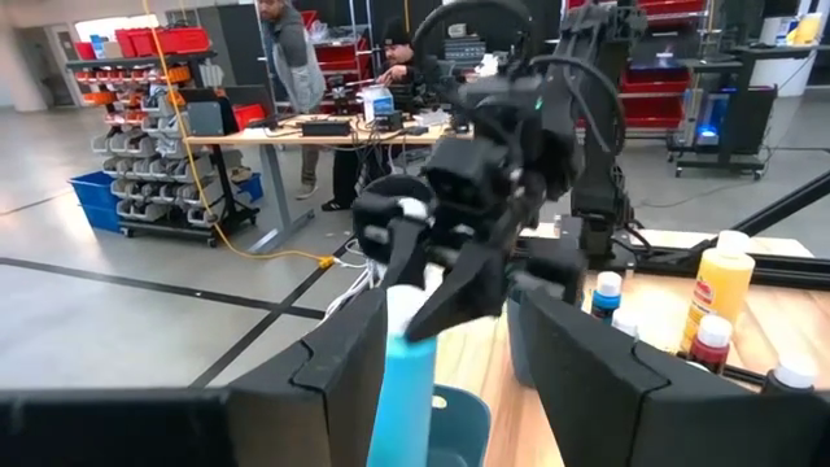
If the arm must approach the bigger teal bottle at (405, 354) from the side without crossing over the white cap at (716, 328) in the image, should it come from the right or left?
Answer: left
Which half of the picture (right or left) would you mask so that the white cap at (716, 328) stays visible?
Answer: left
